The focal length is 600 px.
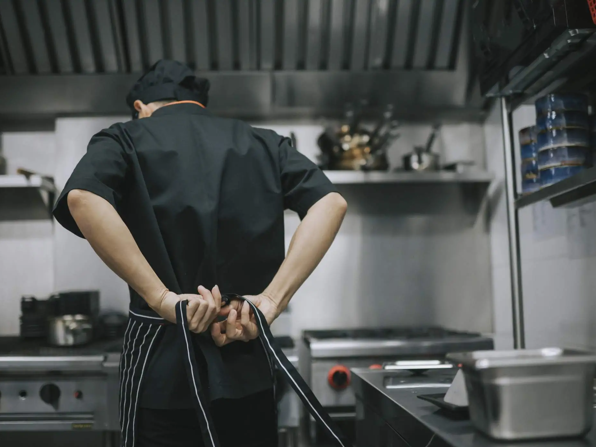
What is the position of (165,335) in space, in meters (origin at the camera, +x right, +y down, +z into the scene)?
(-0.25, 0.21, 1.12)

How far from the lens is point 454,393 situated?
83 centimetres

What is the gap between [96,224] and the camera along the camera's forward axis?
1015 mm

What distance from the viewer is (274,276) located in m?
1.18

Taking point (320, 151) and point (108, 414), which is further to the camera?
point (320, 151)

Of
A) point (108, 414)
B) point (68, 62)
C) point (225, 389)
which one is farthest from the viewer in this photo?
point (68, 62)

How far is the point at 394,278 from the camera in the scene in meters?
2.50

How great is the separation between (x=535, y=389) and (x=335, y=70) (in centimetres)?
186

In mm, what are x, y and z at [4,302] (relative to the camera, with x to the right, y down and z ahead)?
(-1188, 320, 2407)

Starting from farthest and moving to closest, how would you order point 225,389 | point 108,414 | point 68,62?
point 68,62 > point 108,414 > point 225,389

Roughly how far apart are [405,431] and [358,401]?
0.44m

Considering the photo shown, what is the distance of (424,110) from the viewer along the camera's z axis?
8.22ft

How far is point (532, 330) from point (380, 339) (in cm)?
51

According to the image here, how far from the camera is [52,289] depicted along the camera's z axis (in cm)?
243

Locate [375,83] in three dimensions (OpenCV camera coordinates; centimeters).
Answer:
(31, -56, 237)

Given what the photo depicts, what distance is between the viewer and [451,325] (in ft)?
8.17

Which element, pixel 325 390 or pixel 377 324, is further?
pixel 377 324

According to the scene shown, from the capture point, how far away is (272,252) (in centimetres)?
121

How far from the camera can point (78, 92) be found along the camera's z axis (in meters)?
2.35

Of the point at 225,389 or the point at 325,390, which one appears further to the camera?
the point at 325,390

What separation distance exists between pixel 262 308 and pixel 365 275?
145cm

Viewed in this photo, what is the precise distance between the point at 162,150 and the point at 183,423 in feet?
1.71

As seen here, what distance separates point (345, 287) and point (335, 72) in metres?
0.87
